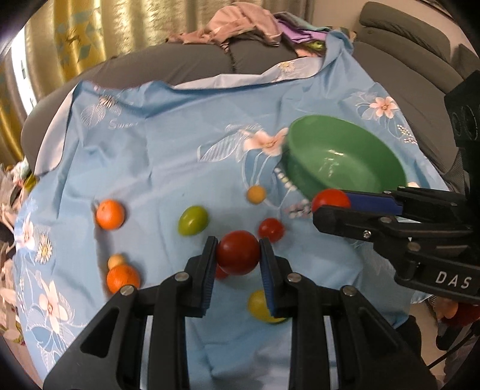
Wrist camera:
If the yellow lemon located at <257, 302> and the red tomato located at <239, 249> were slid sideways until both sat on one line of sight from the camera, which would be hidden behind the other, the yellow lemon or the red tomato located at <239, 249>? the yellow lemon
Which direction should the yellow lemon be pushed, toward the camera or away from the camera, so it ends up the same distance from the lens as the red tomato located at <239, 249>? toward the camera
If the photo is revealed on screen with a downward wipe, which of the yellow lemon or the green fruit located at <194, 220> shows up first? the green fruit
